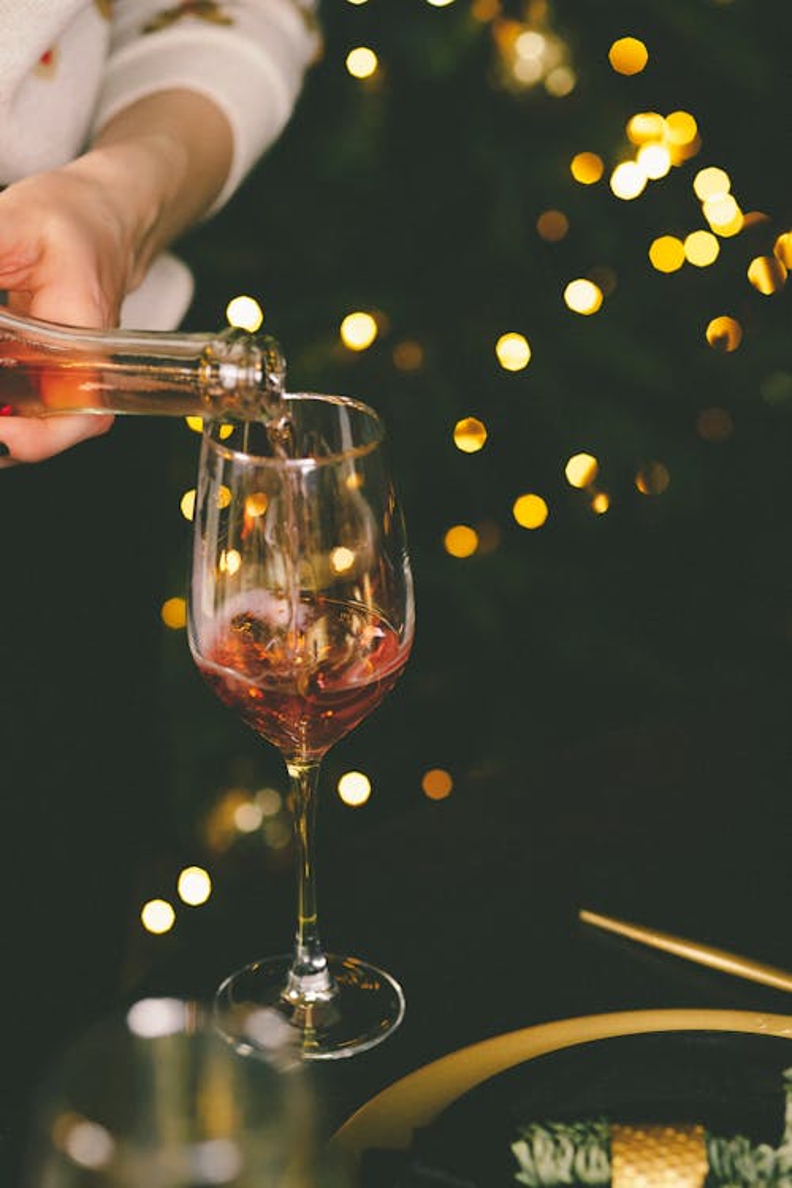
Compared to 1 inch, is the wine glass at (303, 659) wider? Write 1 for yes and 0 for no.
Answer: 1
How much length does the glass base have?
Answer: 2.5 inches
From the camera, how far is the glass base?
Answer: 32.7 inches
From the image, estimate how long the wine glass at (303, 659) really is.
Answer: 9.1 inches
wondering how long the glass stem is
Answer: 3.3 inches
